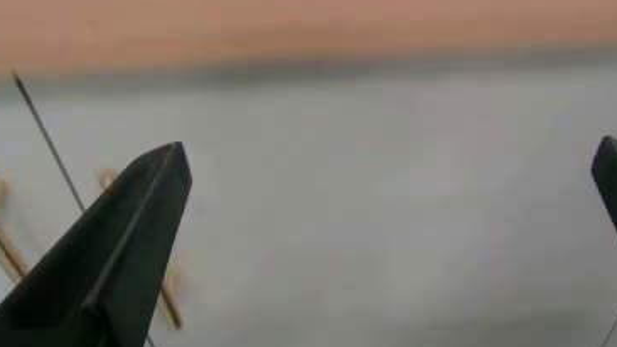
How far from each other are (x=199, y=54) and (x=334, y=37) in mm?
62

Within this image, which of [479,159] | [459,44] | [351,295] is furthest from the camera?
[351,295]

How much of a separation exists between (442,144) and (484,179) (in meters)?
0.044

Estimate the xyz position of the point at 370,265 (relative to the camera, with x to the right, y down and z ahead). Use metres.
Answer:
(0.046, 0.067, 0.397)

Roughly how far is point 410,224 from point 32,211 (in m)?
0.238

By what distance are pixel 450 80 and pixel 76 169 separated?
0.701 feet

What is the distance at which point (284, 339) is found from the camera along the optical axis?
0.476m

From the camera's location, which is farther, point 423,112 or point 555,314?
point 555,314

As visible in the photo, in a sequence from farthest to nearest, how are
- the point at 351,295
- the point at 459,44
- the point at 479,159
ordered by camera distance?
1. the point at 351,295
2. the point at 479,159
3. the point at 459,44

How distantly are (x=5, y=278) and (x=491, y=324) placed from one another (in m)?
0.387

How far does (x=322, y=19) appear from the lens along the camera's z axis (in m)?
0.249

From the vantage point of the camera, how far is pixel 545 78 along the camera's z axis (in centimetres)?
27.6

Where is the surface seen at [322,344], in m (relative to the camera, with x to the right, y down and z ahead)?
(0.014, 0.153, 0.487)

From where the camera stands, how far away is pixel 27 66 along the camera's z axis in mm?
261

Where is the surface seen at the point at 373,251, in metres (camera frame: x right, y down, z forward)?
(0.047, 0.056, 0.385)

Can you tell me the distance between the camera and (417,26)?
246mm

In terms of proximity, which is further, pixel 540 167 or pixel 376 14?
pixel 540 167

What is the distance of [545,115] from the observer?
0.294m

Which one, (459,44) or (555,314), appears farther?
(555,314)

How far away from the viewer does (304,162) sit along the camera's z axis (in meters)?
0.319

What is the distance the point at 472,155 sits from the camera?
316 mm

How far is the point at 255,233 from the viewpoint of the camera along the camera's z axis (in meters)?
0.365

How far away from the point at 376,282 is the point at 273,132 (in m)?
0.169
